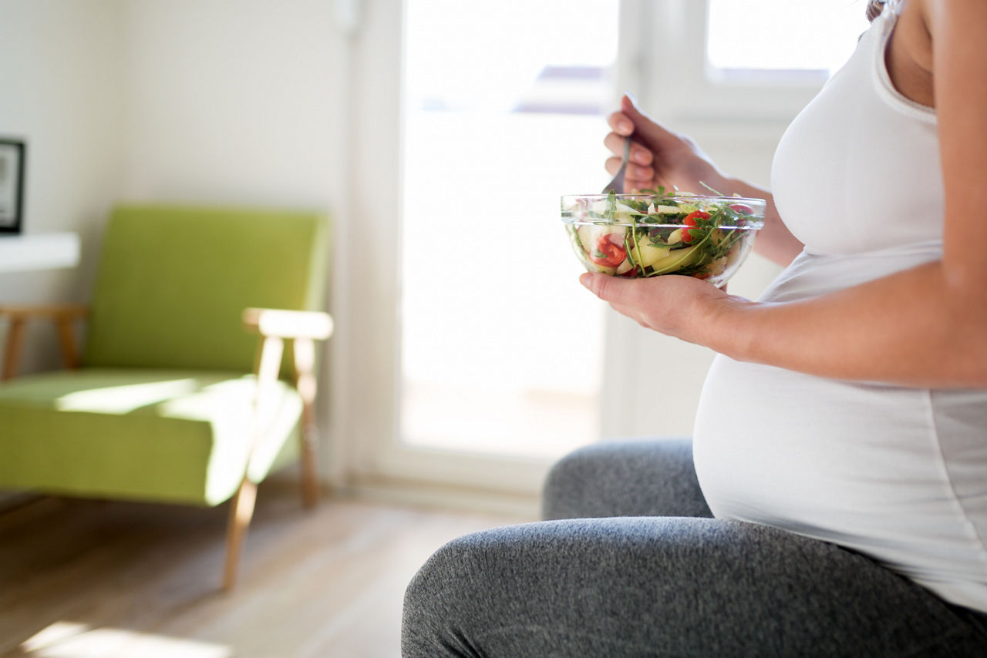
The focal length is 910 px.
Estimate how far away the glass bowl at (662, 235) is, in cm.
80.5
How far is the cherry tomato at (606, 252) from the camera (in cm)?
81.9
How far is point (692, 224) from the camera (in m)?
0.786
